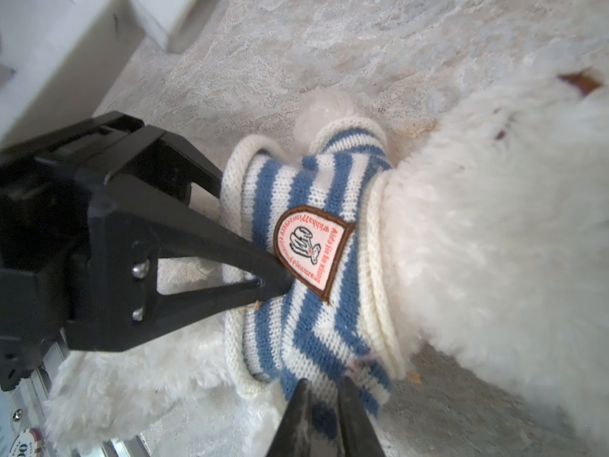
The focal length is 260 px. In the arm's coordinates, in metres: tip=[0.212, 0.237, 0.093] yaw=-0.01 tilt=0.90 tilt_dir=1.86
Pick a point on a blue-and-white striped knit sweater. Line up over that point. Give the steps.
Blue-and-white striped knit sweater: at (303, 335)
Spot straight below the gripper: (320, 391)
Offset right in the image ≈ -0.008 m
Offset up in the image ≈ 0.019 m
Image right, in the arm's axes = (cos(yaw), sin(yaw)) = (cos(-0.01), sin(-0.01)) = (1.000, -0.010)
Image up, in the arm's axes = (-sin(yaw), cos(yaw)) = (0.010, 1.000)
Move = offset right × image right + offset up × image up = -0.008 × (1.000, -0.010) + 0.019 × (0.010, 1.000) = (-0.008, 0.019) m
New position = tip + move = (0.212, 0.237) + (-0.008, 0.019) = (0.204, 0.256) m
Distance to move = √((-0.008)² + 0.019²) = 0.021 m
Lined up already (within 0.02 m)? 0.021 ≥ 0.02, so no
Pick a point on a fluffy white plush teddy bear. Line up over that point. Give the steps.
Fluffy white plush teddy bear: at (531, 224)
Spot straight below the gripper: (320, 391)
Offset right in the image ≈ 0.072 m
Offset up in the image ≈ 0.044 m
Image right, in the arm's axes = (cos(yaw), sin(yaw)) = (cos(-0.01), sin(-0.01)) = (1.000, -0.010)
Image up, in the arm's axes = (-sin(yaw), cos(yaw)) = (0.010, 1.000)
Move = offset right × image right + offset up × image up = 0.072 × (1.000, -0.010) + 0.044 × (0.010, 1.000) = (0.072, 0.043) m
New position = tip + move = (0.212, 0.237) + (0.072, 0.043) = (0.284, 0.280) m
Distance to move = √(0.072² + 0.043²) = 0.084 m
Lined up already (within 0.02 m)? 0.084 ≥ 0.02, so no
